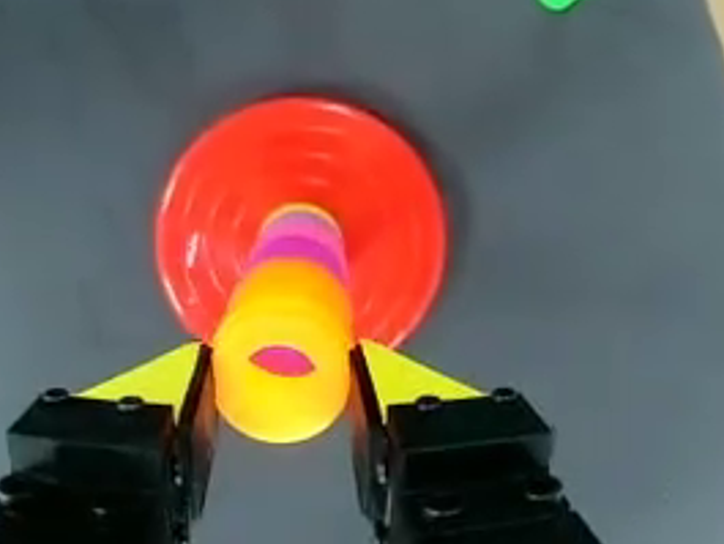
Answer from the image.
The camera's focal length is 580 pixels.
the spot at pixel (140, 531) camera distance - 69 millimeters.
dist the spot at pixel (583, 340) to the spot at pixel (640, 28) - 214 millimeters.
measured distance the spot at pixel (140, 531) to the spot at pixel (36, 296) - 331 millimeters.
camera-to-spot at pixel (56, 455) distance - 76 millimeters.
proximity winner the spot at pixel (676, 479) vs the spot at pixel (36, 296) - The spot at pixel (36, 296).
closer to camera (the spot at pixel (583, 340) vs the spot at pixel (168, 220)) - The spot at pixel (168, 220).
